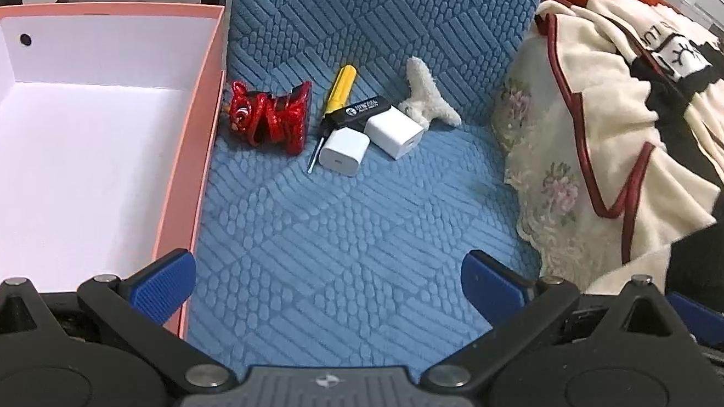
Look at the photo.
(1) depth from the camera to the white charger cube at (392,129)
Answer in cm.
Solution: The distance from the camera to the white charger cube at (392,129) is 47.4 cm.
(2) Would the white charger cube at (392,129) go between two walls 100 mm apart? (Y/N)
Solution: Y
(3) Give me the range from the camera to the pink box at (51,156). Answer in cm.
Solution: From the viewpoint of this photo, the pink box at (51,156) is 38.6 cm away.
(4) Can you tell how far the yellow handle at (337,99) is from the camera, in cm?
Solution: The estimated depth of the yellow handle at (337,99) from the camera is 49.1 cm.
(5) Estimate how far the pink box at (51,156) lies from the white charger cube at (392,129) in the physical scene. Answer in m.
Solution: The pink box at (51,156) lies at a distance from the white charger cube at (392,129) of about 0.389 m.
